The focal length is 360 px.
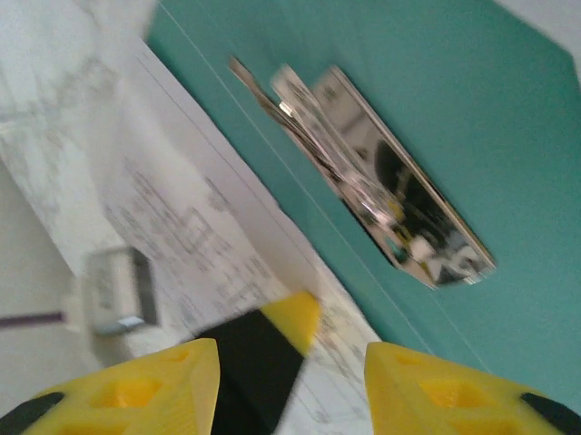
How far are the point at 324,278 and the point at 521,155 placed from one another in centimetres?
11.2

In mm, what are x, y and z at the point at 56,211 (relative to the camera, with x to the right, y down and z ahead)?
(-308, -12, 467)

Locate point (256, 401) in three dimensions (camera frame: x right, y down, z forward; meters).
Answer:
(-0.015, 0.082, 0.160)

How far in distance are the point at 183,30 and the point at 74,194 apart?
287 mm

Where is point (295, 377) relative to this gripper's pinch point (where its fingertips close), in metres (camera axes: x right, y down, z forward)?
(0.002, 0.038, 0.075)

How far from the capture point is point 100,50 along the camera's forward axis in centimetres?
24.5

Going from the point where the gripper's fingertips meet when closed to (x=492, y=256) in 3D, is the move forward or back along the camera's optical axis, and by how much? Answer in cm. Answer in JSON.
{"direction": "forward", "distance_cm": 3.9}

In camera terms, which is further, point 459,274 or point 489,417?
point 459,274

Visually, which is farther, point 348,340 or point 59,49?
point 59,49

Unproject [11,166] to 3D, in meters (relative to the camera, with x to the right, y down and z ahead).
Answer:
(-0.407, -0.079, 0.516)

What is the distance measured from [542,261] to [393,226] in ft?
0.175

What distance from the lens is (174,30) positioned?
0.190m

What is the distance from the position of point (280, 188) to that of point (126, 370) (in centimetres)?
12.8

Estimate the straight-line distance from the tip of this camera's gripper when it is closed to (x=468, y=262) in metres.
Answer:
0.084

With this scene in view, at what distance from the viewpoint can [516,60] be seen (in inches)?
4.08

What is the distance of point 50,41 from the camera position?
28.4 cm

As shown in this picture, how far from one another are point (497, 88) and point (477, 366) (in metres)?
0.117

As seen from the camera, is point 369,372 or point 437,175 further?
point 437,175

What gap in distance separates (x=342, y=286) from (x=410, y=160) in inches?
3.18

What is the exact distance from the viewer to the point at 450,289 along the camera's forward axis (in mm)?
149

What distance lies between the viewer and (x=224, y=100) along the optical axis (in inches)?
7.37

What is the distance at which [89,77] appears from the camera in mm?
269

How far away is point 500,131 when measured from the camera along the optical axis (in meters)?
0.113

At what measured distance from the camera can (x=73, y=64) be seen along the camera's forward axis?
0.277 meters

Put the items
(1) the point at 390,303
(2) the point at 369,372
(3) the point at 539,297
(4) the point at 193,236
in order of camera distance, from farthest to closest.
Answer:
(4) the point at 193,236 > (1) the point at 390,303 > (3) the point at 539,297 > (2) the point at 369,372

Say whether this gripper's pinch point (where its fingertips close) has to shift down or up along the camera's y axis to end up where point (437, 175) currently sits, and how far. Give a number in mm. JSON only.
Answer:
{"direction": "up", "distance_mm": 53}

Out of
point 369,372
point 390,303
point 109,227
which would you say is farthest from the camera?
point 109,227
